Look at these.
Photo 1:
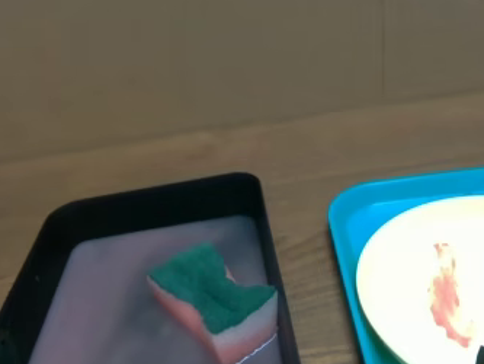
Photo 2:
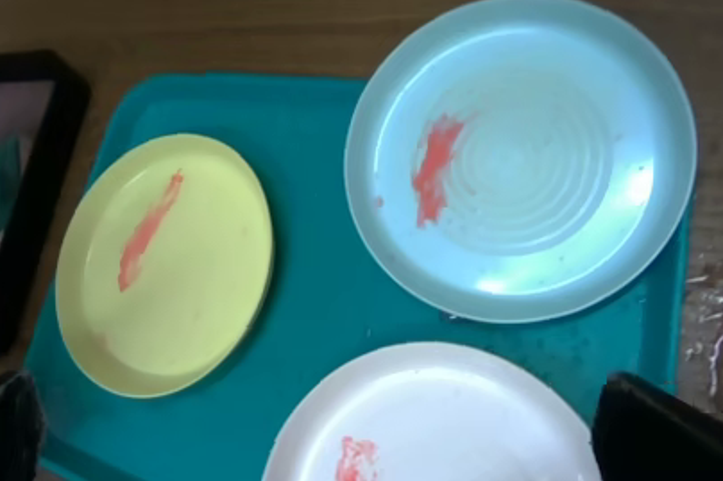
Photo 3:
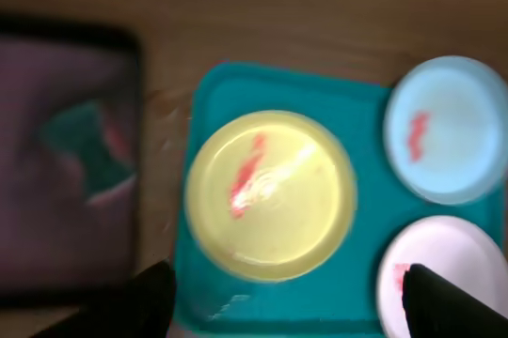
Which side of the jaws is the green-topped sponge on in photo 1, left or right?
left
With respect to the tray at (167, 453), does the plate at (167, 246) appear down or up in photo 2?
up
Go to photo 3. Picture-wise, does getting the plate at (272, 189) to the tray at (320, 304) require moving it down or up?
down
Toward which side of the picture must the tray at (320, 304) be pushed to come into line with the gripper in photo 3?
left
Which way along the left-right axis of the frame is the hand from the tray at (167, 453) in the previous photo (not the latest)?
right
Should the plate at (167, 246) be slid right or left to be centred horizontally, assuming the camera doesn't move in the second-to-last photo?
right
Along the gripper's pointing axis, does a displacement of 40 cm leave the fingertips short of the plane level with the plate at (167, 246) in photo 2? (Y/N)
N
